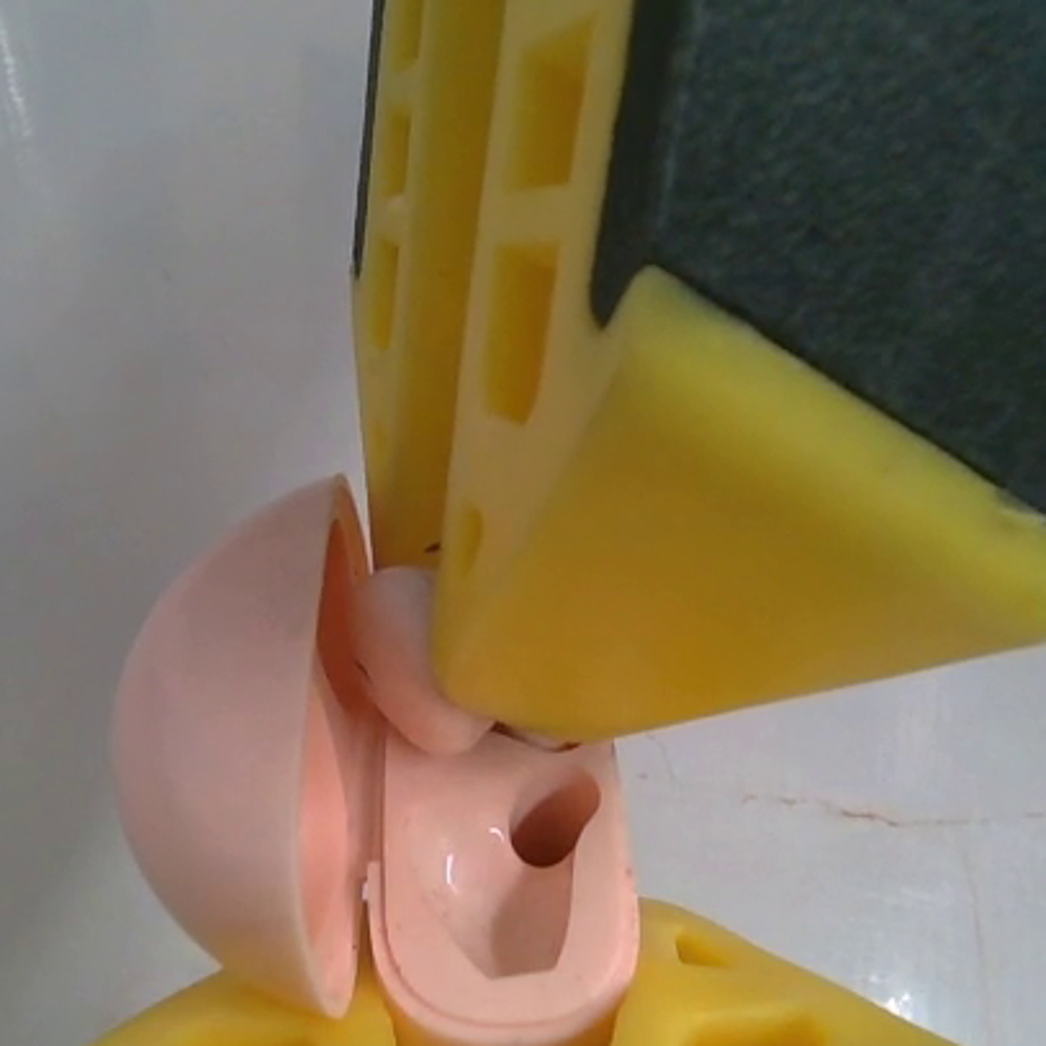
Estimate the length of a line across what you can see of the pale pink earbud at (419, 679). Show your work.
Actual size: about 1.5 cm
Edge pixels: (377, 574), (449, 753)
Size in pixels = sqrt((449 - 377)^2 + (753 - 574)^2) = 193 px
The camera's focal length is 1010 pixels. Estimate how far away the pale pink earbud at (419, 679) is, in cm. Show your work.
Distance from the camera = focal length * actual size / size in pixels = 1010 * 1.5 / 193 = 7.8 cm
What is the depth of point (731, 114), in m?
0.04
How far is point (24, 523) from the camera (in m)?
0.25
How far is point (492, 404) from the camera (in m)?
0.06
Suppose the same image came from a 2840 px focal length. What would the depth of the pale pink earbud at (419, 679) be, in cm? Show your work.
Distance from the camera = focal length * actual size / size in pixels = 2840 * 1.5 / 193 = 22.1 cm
